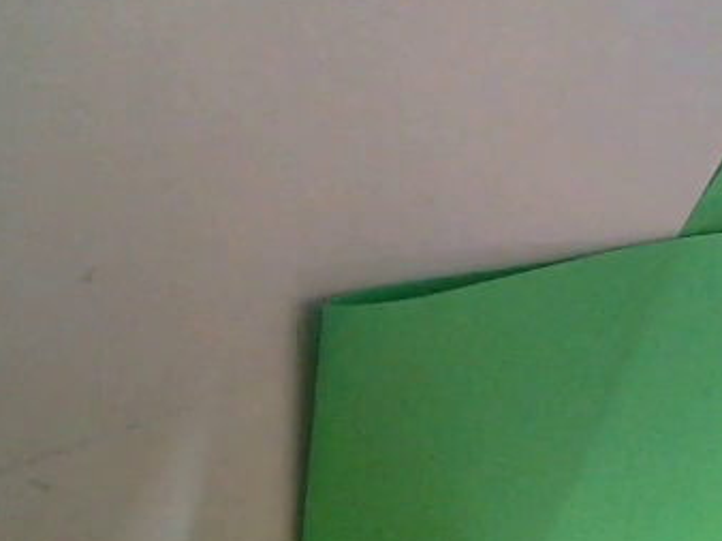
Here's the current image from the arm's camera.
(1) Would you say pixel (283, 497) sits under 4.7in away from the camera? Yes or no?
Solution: yes
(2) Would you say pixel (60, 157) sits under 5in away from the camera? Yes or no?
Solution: yes
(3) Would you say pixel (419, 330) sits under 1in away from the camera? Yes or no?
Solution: no
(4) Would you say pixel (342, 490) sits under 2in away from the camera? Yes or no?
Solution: no
